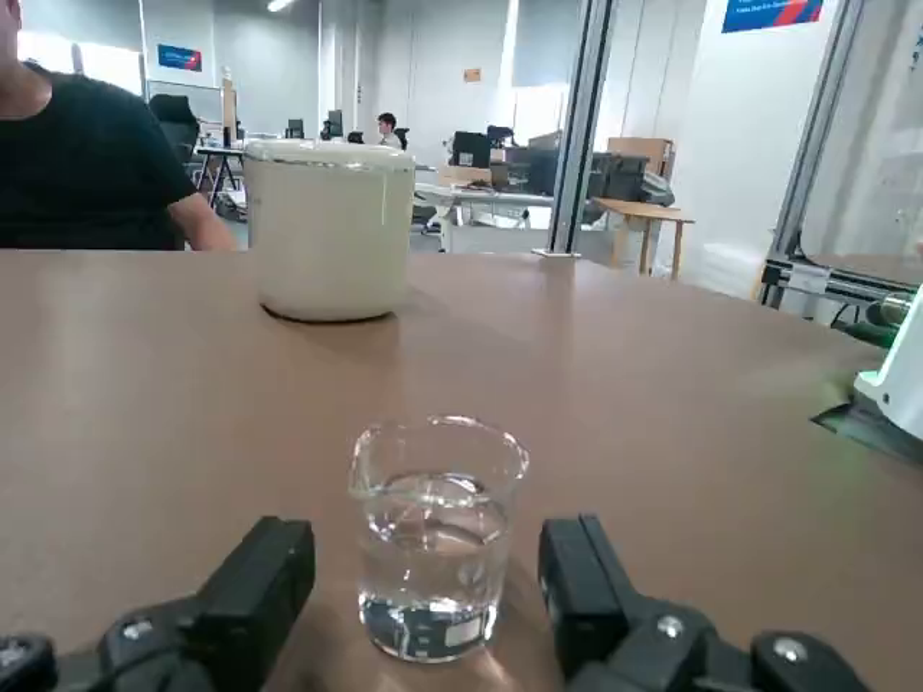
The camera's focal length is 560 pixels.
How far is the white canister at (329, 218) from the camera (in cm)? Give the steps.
Actual span ≈ 13.6 cm
Edge pixels: (329, 143), (329, 320)
Apparent span = 320 - 143 = 177 px
Distance from the camera = focal length * actual span / apparent span = 560 * 13.6 / 177 = 43.0 cm
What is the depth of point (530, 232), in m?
2.671
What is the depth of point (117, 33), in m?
5.415
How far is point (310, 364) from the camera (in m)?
0.371
